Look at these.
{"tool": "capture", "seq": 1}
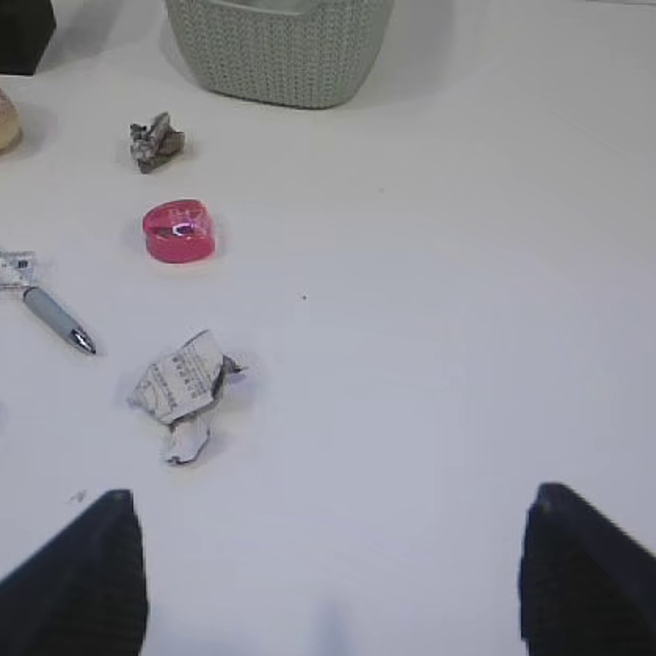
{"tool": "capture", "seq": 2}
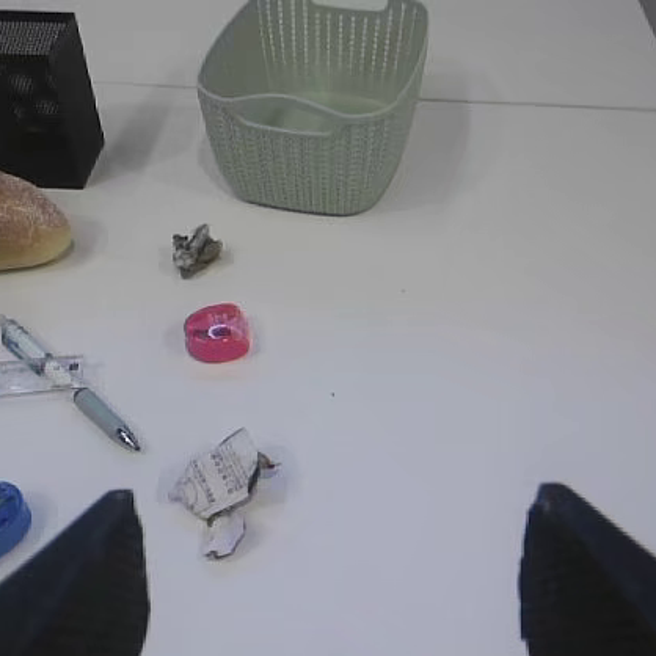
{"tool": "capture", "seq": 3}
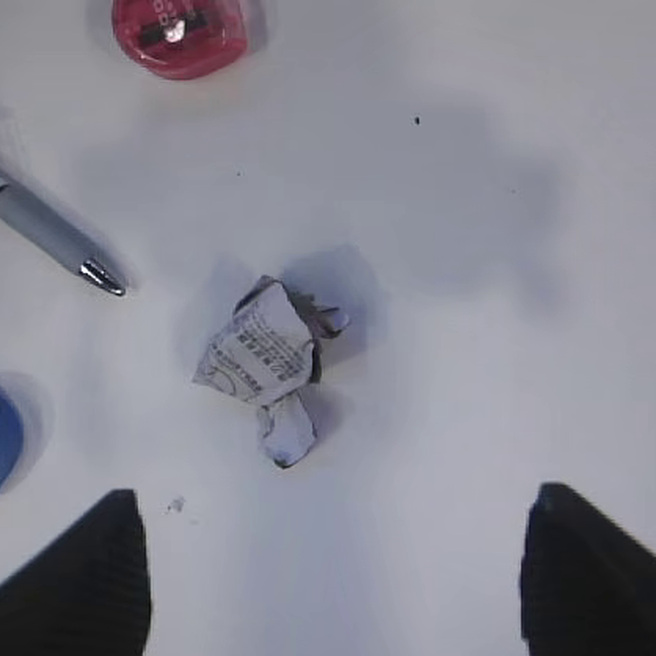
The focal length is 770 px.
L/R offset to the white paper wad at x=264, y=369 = Left 2 cm
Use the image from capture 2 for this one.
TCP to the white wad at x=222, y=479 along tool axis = 24 cm
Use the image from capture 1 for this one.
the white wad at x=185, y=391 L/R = Left
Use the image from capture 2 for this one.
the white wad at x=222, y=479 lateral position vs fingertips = Left 5 cm
